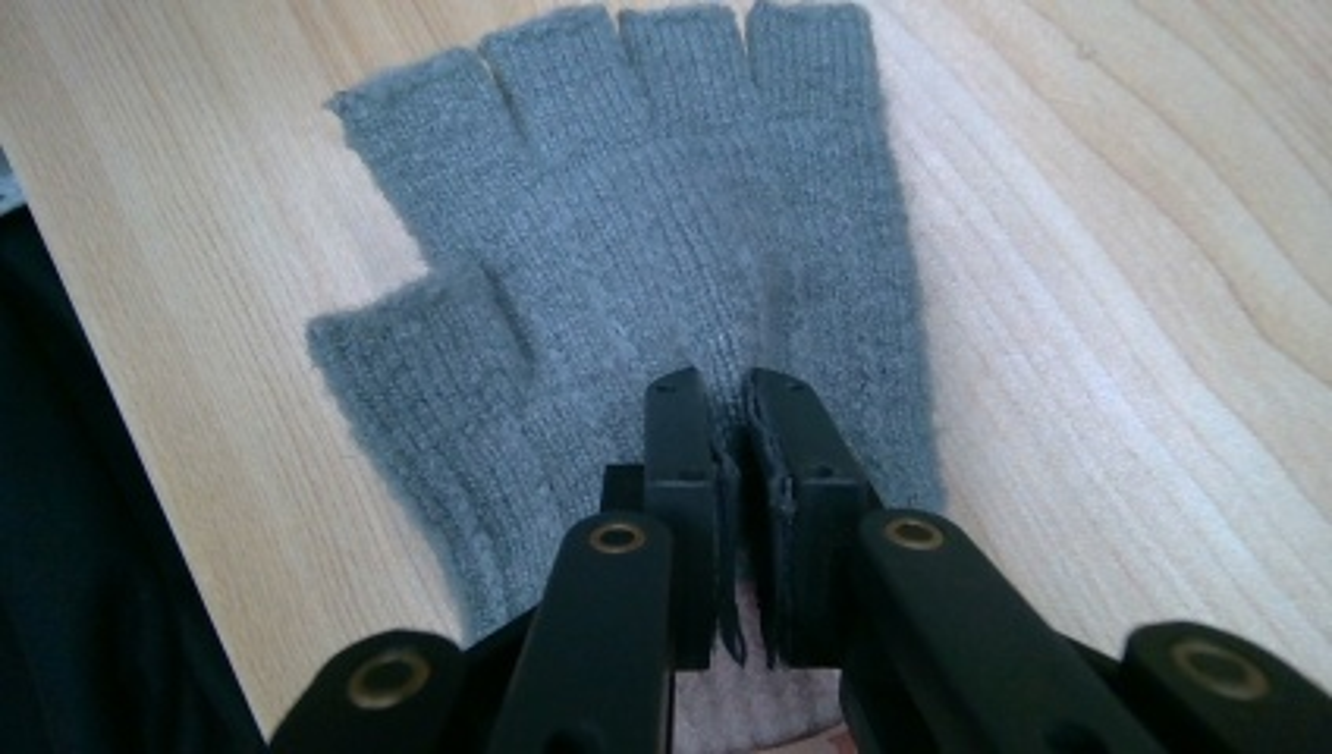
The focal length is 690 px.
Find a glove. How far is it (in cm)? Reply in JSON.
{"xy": [629, 202], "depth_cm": 9.7}
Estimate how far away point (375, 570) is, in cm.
15.1
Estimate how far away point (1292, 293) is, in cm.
14.0
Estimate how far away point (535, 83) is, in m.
0.10
